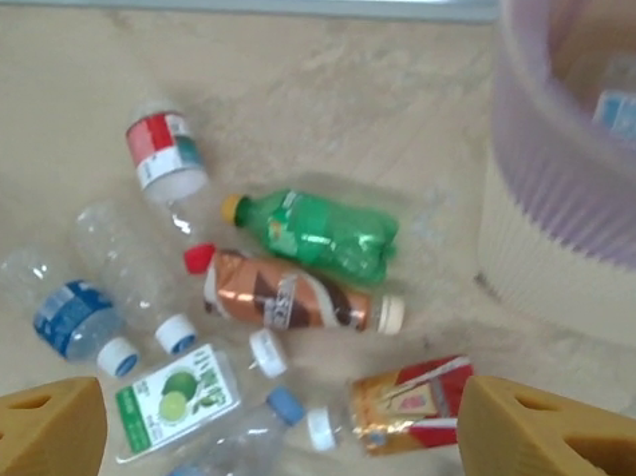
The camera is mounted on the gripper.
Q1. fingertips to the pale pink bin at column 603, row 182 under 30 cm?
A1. Yep

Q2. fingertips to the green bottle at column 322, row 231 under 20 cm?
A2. Nope

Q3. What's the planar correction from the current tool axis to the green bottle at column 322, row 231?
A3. Right by 3.2 cm / down by 13.8 cm

